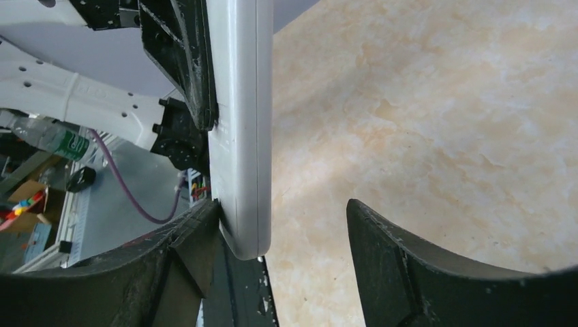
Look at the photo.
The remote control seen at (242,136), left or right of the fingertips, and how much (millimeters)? 13 mm left.
